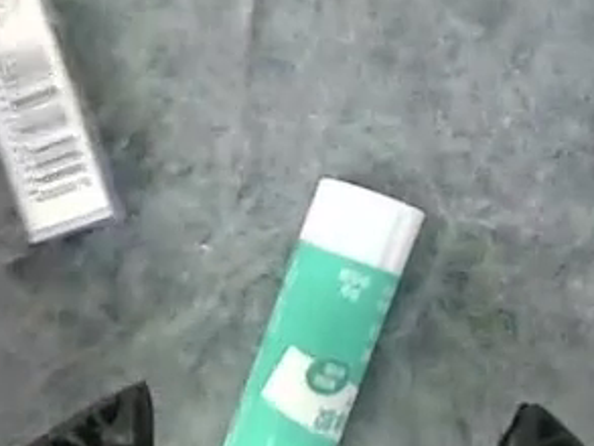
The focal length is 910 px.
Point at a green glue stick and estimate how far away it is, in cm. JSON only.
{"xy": [307, 365], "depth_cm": 17.5}
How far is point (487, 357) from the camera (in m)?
0.18
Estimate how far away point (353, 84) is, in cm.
18.7
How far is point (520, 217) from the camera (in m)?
0.19
